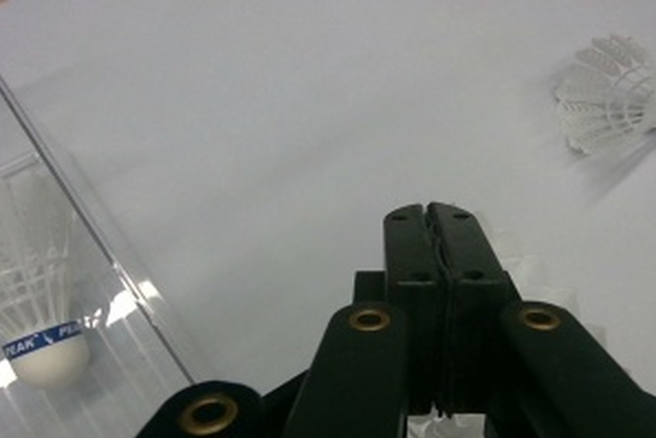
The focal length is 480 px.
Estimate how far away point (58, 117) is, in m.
0.239
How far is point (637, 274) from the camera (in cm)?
27.0
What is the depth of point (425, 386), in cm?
8.9
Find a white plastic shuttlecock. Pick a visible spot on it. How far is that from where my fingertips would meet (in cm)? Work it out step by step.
Where the fingertips would meet: pixel (434, 272), depth: about 11.2 cm
White plastic shuttlecock: pixel (619, 104), depth: about 29.2 cm
Ahead = object depth - fingertip depth = 29.2 - 11.2 = 18.0 cm
Right of the fingertips: about 13.0 cm
Down from the fingertips: about -10.0 cm
Straight-line distance = sqrt(ahead^2 + right^2 + down^2) = sqrt(18.0^2 + 13.0^2 + (-10.0)^2) = 24.4 cm
